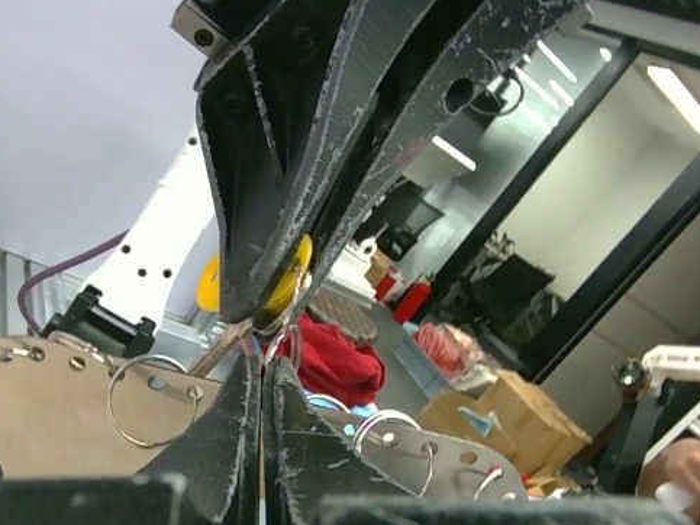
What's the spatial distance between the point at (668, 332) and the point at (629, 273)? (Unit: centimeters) 60.0
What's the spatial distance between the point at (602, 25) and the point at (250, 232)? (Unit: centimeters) 546.3
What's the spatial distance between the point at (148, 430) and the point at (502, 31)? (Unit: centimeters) 13.5
